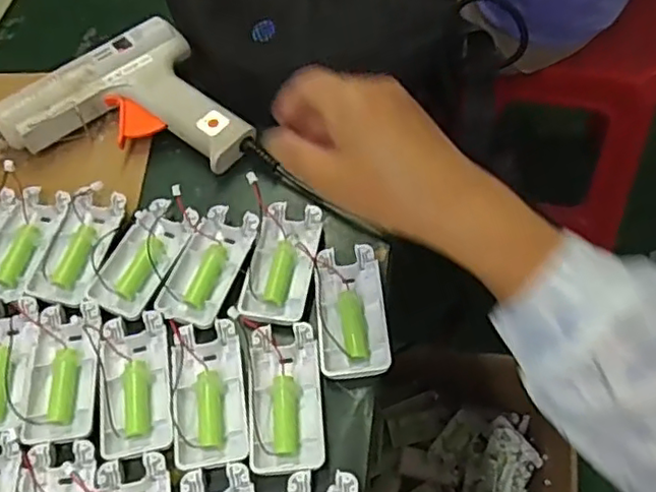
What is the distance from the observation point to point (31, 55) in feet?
1.971

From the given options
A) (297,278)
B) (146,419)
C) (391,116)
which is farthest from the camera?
(297,278)

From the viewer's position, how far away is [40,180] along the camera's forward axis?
1.671 ft

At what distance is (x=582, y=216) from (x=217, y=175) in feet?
2.490

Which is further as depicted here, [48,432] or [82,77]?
[82,77]

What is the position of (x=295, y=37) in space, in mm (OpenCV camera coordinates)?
(-26, -167, 508)

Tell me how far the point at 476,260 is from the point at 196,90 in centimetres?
29.7

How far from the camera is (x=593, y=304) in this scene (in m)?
0.304

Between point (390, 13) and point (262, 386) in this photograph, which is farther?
point (390, 13)

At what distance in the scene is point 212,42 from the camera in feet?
1.692

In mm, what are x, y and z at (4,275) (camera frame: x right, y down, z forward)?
(-236, 22, 464)

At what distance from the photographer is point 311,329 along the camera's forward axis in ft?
1.393

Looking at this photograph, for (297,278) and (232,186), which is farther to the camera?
(232,186)

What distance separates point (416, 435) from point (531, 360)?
0.680 meters

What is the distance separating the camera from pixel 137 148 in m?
0.529

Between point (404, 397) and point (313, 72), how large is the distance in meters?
0.734

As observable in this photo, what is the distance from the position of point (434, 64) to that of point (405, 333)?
59.3 centimetres

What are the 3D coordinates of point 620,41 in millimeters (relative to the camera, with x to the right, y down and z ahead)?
(393, -275, 851)

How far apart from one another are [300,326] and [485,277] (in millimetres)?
145

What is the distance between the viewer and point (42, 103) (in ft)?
1.670

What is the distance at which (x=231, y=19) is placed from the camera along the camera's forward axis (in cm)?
51.8

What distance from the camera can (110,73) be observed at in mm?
524

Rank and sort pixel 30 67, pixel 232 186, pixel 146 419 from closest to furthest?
1. pixel 146 419
2. pixel 232 186
3. pixel 30 67
